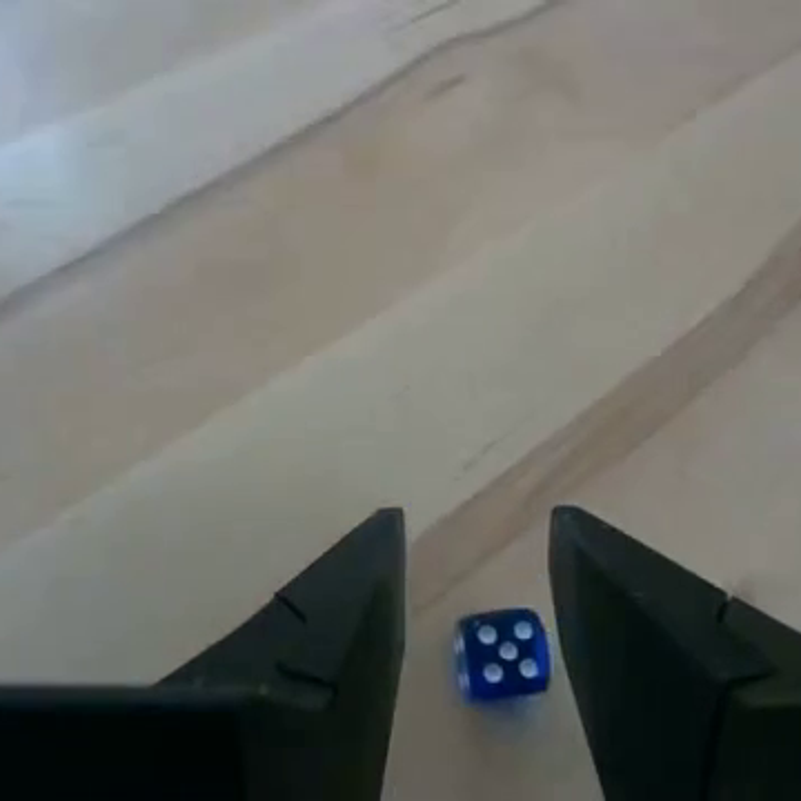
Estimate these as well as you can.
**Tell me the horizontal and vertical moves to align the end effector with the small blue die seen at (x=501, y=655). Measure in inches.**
0.1in right, 0.9in down

